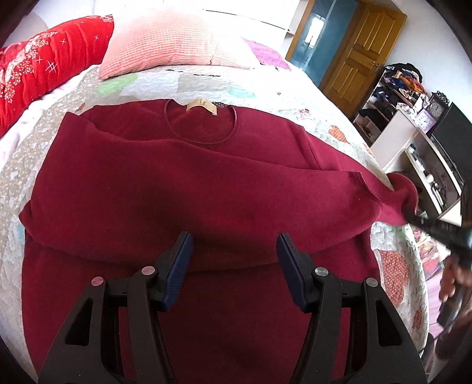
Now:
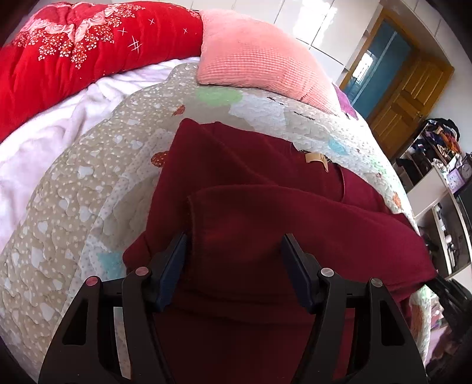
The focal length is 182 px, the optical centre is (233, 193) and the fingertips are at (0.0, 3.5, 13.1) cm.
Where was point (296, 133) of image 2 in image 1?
[187, 91]
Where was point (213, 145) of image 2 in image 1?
[79, 127]
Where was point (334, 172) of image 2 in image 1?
[227, 113]
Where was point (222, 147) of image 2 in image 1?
[86, 125]
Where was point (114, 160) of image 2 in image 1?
[30, 161]
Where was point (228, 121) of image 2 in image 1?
[113, 102]
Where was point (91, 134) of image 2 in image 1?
[19, 148]
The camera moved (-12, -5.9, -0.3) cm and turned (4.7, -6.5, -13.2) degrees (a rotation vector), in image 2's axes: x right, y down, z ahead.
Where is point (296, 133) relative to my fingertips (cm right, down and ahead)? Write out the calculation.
Same point in image 1: (187, 91)
Lens distortion: too large to triangulate
Depth ~ 29.8 cm
Right of the camera ~ 11.1 cm
Down from the camera ~ -10.7 cm
From the fingertips = (right, down, depth) - fingertips = (11.1, -10.7, 29.8) - (0.0, 3.5, 13.1) = (11.1, -14.2, 16.7) cm
Between the fingers? no
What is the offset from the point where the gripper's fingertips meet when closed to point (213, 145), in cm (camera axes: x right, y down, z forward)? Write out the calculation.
Same point in image 1: (79, 127)
Lens distortion: too large to triangulate
Depth ~ 16.8 cm
Right of the camera = (x - centre x) * depth / focal length = (213 - 233) * 16.8 / 182 = -1.8 cm
Down from the camera = (y - centre y) * depth / focal length = (145 - 193) * 16.8 / 182 = -4.4 cm
From the fingertips = (right, down, depth) - fingertips = (-1.8, -4.4, 16.8) - (0.0, 3.5, 13.1) = (-1.8, -7.9, 3.7) cm
Between the fingers? no
